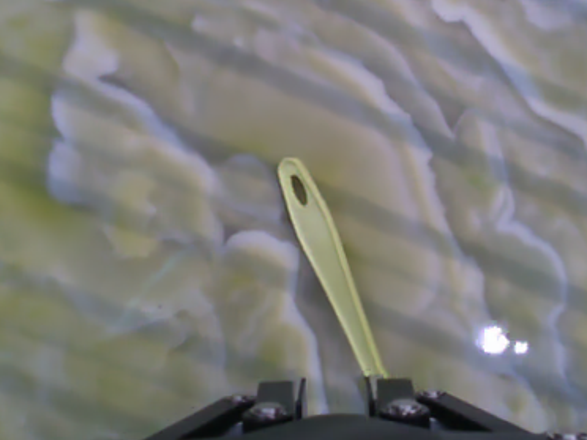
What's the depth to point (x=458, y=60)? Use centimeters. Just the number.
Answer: 30.8
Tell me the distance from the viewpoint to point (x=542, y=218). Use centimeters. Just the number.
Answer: 31.0
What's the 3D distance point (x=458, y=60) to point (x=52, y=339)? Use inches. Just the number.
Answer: 8.3
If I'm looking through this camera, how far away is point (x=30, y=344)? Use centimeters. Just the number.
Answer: 31.1
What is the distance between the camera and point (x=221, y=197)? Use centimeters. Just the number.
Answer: 31.0
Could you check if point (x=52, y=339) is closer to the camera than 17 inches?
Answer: Yes
